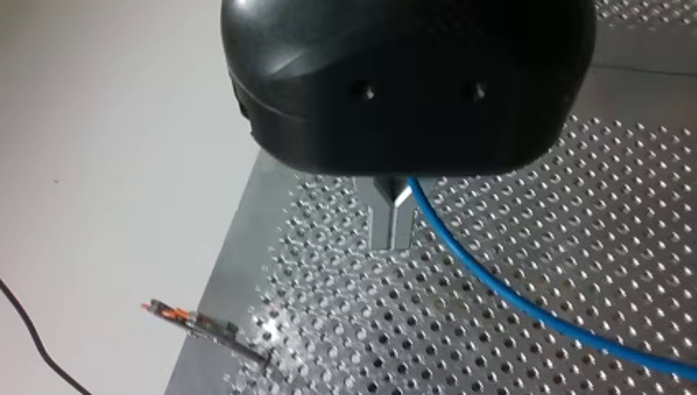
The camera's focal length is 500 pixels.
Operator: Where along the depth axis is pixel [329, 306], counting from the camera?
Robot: 439mm
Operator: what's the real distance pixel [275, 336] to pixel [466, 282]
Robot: 172mm
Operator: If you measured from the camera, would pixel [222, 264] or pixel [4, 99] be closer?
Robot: Pixel [222, 264]
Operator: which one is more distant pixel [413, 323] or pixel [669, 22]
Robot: Pixel [669, 22]
